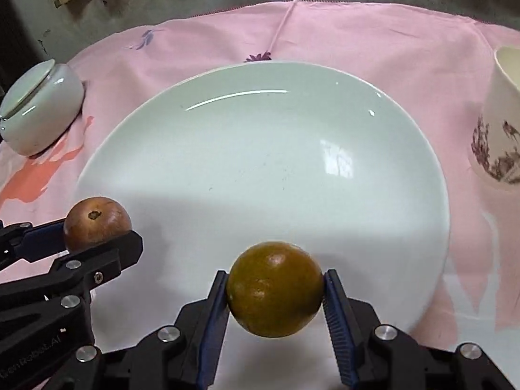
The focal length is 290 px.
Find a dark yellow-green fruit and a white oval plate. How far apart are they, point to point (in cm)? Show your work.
Dark yellow-green fruit: pixel (276, 283), depth ≈ 9.8 cm
White oval plate: pixel (239, 157), depth ≈ 21.1 cm
Difference in the image plane ≈ 6.8 cm
Depth difference = 21.1 − 9.8 = 11.3 cm
Straight-line distance = √(difference in the image plane² + depth difference²) = √(6.8² + 11.3²) = 13.2 cm
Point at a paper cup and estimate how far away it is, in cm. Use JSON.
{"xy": [501, 151], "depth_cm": 14.1}
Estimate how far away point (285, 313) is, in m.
0.096
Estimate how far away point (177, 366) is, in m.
0.065
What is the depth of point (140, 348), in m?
0.065
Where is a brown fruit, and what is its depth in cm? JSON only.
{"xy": [94, 221], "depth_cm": 13.0}
